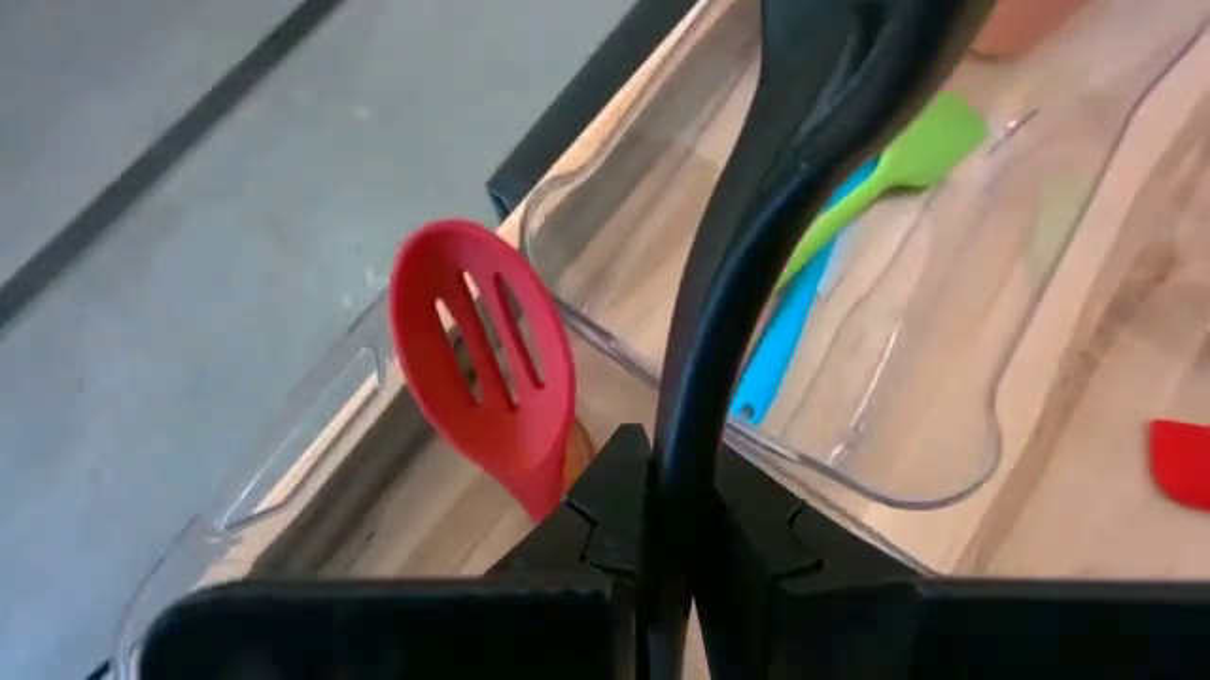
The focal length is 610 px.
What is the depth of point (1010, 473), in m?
0.283
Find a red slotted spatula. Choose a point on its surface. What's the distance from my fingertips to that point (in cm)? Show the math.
Where the fingertips would meet: at (667, 452), depth ≈ 11.0 cm
Red slotted spatula: at (481, 369), depth ≈ 20.6 cm
Ahead = object depth − fingertip depth = 20.6 − 11.0 = 9.6 cm
Right of the fingertips ≈ -5.3 cm
Down from the fingertips ≈ -1.1 cm
Distance = √(ahead² + right² + down²) = √(9.6² + (-5.3)² + (-1.1)²) = 11.0 cm
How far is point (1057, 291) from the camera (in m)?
0.306
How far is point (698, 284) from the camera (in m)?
0.074
